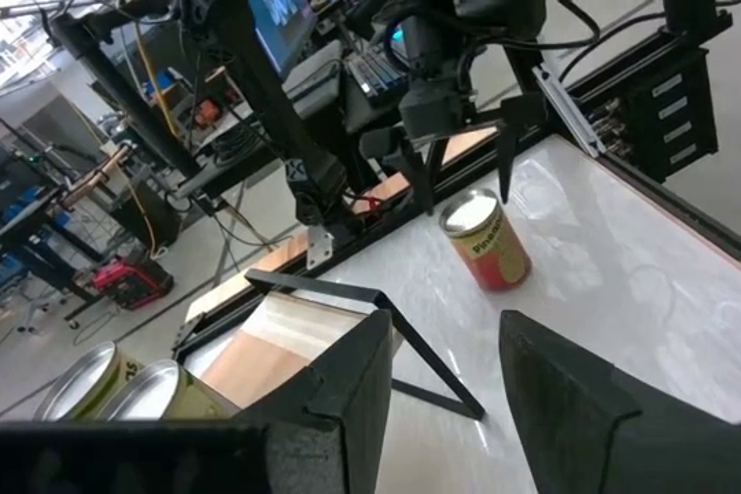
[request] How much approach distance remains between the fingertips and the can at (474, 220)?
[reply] 13.2 inches or so.
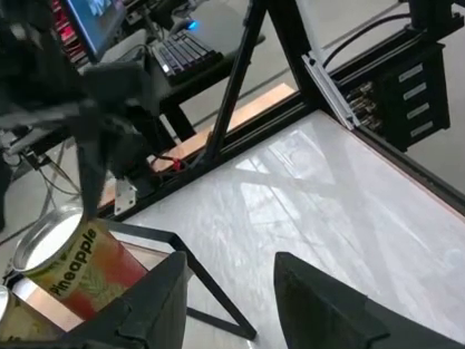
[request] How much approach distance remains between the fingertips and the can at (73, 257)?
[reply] 5.0 inches or so.
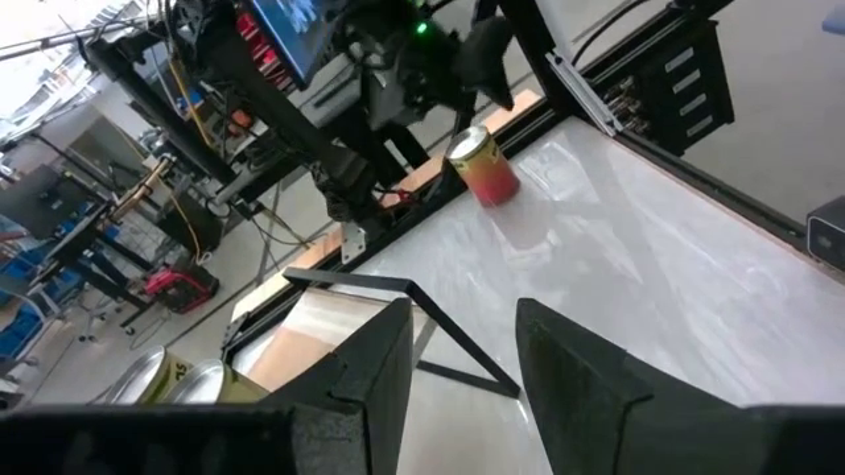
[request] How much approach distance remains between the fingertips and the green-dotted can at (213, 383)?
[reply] 4.0 inches or so.
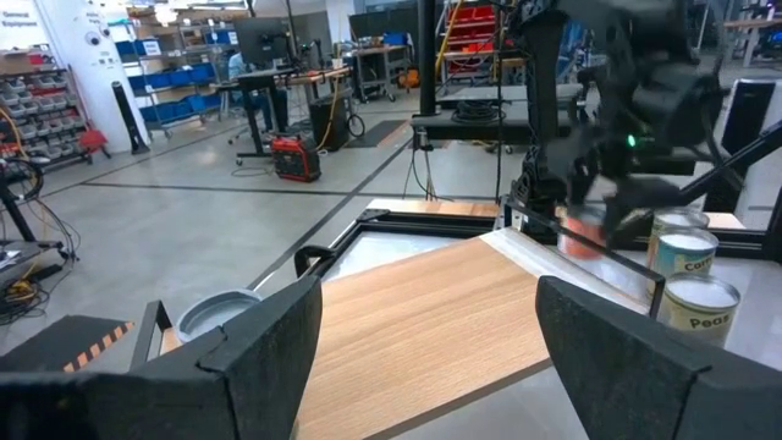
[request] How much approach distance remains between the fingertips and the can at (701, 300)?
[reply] 10.4 inches or so.
